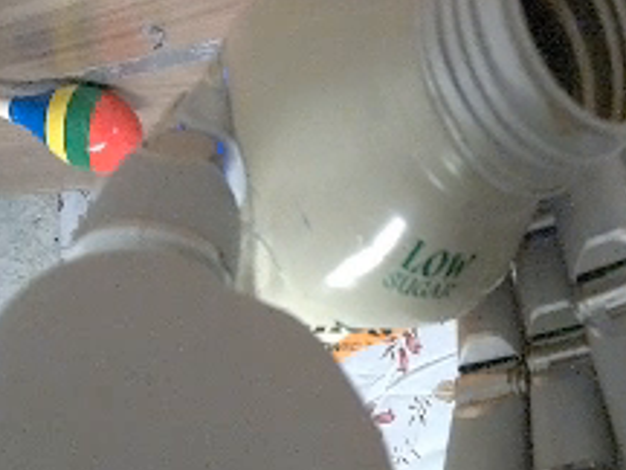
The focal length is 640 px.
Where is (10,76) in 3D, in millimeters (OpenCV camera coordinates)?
(-214, -101, 535)

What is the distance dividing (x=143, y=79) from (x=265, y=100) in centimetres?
42.1

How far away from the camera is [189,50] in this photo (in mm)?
452

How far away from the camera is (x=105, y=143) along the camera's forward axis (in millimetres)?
517

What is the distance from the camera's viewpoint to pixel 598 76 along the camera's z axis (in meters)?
0.100

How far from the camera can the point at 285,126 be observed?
0.108m

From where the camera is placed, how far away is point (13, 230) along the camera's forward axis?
1.042 meters

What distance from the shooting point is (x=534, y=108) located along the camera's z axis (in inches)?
3.28

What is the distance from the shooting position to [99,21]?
0.426 m

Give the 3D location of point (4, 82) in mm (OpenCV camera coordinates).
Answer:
(-222, -99, 546)

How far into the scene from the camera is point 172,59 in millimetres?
470

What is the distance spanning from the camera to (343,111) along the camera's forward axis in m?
0.101

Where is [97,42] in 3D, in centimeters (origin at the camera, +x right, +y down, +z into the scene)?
(-13.1, -10.9, 45.7)
